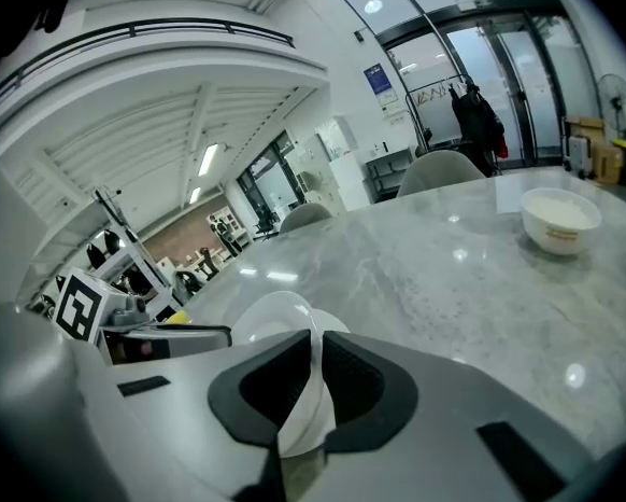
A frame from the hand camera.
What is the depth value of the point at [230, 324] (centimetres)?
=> 26.9
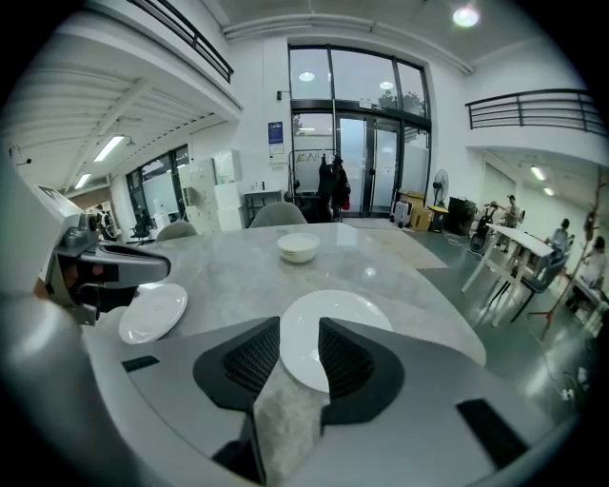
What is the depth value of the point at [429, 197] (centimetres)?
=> 280.9
